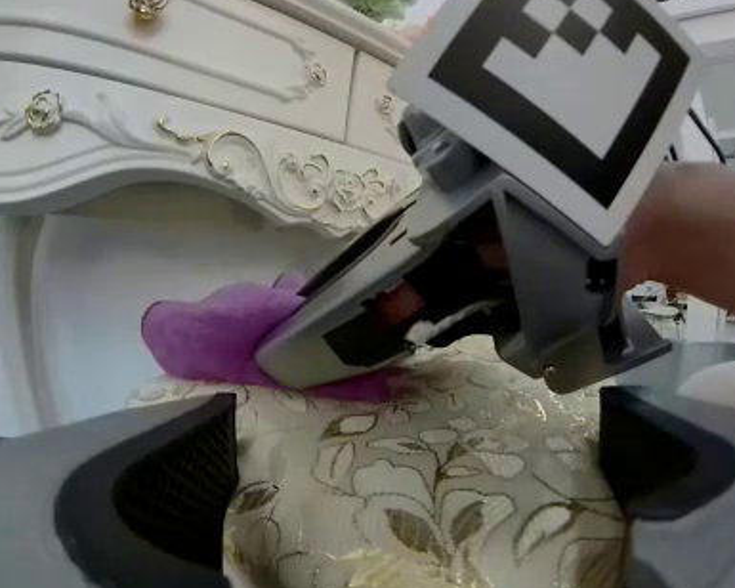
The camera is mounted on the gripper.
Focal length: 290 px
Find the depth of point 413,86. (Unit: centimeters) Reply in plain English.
From where the picture was taken, point 413,86 is about 6.0 centimetres away.
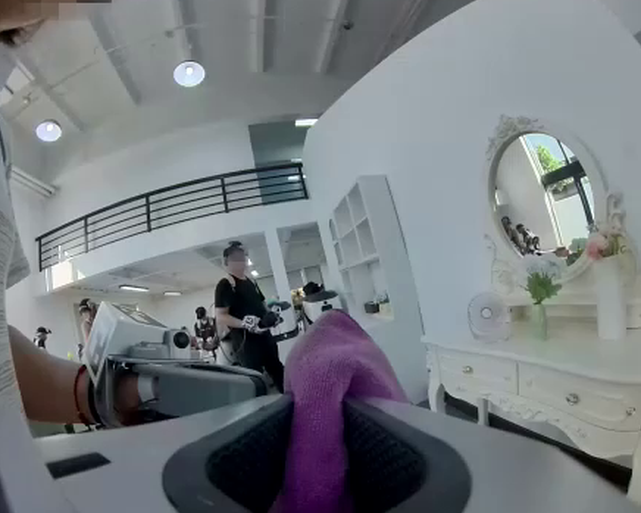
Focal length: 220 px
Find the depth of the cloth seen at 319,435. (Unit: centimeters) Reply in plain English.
From where the picture was taken, the cloth seen at 319,435 is about 8.2 centimetres away.
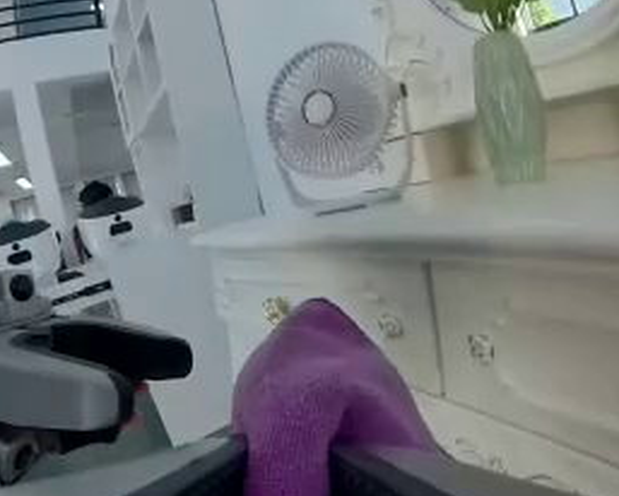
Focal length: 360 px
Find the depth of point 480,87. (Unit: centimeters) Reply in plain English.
From where the picture was taken, point 480,87 is about 27.5 centimetres away.
